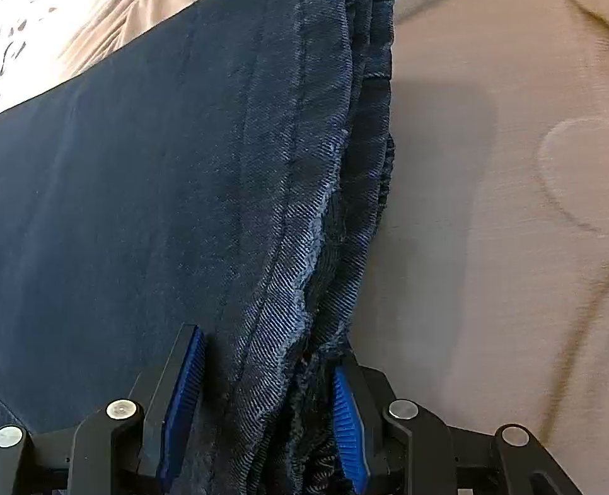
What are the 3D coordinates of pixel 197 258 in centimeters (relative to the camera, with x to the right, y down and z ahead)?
(-3.4, 0.3, 12.3)

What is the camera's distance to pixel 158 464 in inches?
2.45

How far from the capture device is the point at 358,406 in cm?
8.1

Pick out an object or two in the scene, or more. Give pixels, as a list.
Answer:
- pants [152,165]

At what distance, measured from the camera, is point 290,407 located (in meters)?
0.10

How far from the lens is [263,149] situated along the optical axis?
118 millimetres

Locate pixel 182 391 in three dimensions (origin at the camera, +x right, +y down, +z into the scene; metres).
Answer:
(-0.027, 0.033, 0.082)

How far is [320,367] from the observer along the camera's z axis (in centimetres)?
10.0

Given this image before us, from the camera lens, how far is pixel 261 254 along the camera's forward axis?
10.9 cm

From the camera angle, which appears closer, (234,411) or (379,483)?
(379,483)

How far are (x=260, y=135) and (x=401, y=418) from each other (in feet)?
0.29

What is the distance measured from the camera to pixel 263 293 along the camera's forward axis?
10.4cm

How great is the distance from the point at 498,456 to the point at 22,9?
104.7 cm

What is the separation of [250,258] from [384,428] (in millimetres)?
58

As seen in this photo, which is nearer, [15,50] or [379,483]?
[379,483]

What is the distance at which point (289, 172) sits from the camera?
0.11 metres

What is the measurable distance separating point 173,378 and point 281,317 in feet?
0.10

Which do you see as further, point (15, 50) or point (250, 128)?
point (15, 50)
